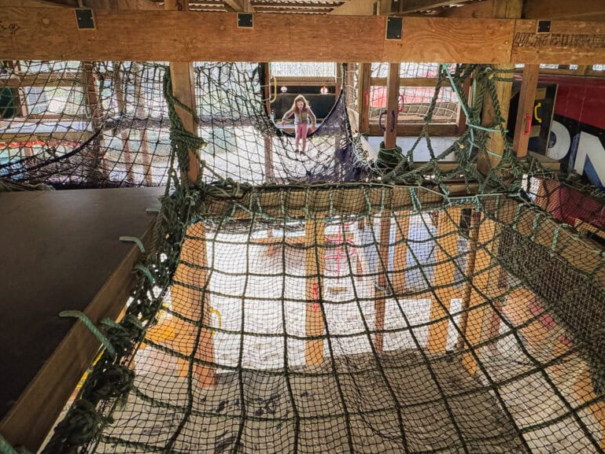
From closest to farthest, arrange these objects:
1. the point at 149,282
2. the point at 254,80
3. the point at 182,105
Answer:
the point at 149,282, the point at 182,105, the point at 254,80

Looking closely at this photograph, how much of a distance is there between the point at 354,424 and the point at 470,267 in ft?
5.51

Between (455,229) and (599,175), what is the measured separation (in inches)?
99.9

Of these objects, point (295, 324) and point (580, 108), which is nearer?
point (580, 108)

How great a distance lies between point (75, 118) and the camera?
3714mm

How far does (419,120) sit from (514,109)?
6.85 feet

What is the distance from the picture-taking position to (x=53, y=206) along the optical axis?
2152 millimetres

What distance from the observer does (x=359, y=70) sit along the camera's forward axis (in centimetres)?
541

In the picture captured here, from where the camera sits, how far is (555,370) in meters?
3.49

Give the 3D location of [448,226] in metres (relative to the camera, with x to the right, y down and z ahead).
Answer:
(1.28, -0.01, 3.53)

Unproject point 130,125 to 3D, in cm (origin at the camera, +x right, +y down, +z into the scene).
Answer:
(-206, -123, 510)

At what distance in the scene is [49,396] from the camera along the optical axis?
1.15 m

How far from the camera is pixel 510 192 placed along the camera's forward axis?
99.3 inches

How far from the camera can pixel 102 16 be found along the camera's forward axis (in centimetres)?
199

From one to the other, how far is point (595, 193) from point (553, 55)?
1.44 metres

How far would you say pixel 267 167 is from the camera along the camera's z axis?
19.9 feet

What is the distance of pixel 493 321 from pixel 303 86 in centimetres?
718

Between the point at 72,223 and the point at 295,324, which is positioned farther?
the point at 295,324

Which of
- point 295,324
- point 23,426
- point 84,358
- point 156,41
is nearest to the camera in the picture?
point 23,426

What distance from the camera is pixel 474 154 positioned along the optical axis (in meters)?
3.08

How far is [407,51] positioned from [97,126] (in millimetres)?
3706

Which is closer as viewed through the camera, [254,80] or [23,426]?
[23,426]

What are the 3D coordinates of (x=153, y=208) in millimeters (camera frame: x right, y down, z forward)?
(-731, -96, 2116)
